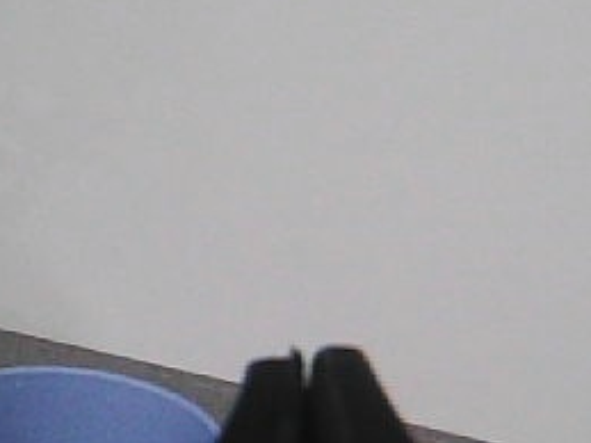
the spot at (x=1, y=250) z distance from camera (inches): 24.1
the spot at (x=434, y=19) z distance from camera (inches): 22.1
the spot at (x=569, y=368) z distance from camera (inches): 23.1
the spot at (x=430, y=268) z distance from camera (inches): 23.2
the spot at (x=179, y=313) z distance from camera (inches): 24.0
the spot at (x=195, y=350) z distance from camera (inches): 24.1
